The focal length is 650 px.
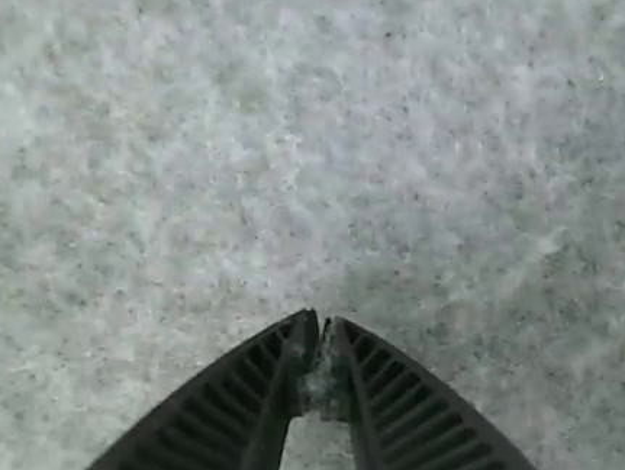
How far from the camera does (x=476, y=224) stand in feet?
0.441

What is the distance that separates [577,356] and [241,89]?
0.090 metres

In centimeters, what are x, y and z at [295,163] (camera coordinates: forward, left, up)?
(13.7, 0.4, 1.5)

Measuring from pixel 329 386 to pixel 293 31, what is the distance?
7.3 centimetres

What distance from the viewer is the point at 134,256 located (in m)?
0.136

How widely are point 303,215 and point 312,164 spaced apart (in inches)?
0.43

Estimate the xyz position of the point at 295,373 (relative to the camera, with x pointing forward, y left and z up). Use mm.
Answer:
(116, 3, -25)

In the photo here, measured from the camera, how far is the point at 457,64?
13.7cm

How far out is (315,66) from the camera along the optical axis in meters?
0.138

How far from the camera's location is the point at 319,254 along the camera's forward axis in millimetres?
135

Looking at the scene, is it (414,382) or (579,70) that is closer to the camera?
(414,382)

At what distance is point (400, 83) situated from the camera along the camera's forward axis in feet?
0.448

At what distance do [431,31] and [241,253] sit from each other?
0.202 ft

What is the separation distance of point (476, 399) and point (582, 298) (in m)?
0.031

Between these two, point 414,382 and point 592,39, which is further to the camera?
point 592,39

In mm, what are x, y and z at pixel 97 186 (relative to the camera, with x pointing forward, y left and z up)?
(138, 43, 10)

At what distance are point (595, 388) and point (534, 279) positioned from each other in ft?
0.085

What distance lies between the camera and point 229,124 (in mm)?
137

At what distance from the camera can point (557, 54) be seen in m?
0.136

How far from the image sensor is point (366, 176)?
0.136 metres
